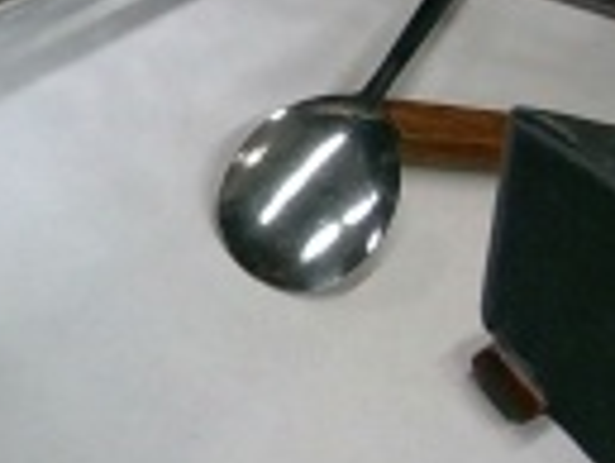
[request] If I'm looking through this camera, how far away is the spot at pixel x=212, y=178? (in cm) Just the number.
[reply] 24.6
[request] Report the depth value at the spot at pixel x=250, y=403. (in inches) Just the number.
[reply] 8.5
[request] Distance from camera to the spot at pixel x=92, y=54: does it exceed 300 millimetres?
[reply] No.
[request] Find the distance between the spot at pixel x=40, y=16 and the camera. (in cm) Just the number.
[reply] 25.5
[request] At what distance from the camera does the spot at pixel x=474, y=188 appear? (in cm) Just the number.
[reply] 27.4
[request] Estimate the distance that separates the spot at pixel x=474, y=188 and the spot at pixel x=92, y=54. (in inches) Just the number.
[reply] 3.9
